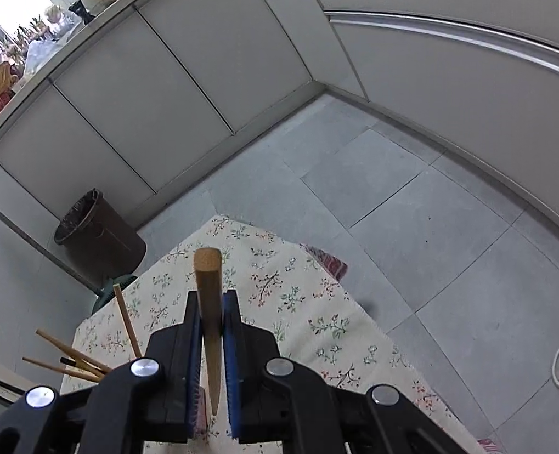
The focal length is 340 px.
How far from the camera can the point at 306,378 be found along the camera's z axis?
0.256 ft

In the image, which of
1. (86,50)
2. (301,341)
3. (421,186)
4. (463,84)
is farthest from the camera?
(86,50)

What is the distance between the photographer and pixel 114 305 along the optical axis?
0.646 m

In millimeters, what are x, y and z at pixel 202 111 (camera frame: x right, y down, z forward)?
(-285, -449, 1228)

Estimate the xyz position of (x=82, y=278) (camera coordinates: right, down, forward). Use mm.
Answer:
(-645, 179, 976)

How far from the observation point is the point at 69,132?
41.56 inches

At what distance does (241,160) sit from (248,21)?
1.861 feet

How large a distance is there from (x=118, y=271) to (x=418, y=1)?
1267 millimetres

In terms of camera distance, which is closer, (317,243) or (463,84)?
(463,84)

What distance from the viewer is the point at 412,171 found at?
87.7 centimetres

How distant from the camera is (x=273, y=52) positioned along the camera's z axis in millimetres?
1199

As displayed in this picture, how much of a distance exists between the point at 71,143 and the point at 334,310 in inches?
45.60

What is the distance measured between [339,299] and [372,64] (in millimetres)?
687

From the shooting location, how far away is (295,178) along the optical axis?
3.660ft

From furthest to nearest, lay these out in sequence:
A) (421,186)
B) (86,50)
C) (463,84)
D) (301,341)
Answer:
(86,50), (421,186), (463,84), (301,341)

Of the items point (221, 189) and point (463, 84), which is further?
point (221, 189)

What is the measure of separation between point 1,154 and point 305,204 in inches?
46.18

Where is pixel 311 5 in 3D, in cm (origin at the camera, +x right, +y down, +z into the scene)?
(12.4, -64.1, 83.6)

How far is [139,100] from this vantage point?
1.105 meters

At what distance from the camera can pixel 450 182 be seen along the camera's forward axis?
2.596 ft

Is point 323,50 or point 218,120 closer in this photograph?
point 323,50

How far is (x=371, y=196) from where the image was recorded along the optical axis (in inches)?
35.49

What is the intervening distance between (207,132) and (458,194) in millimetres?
951
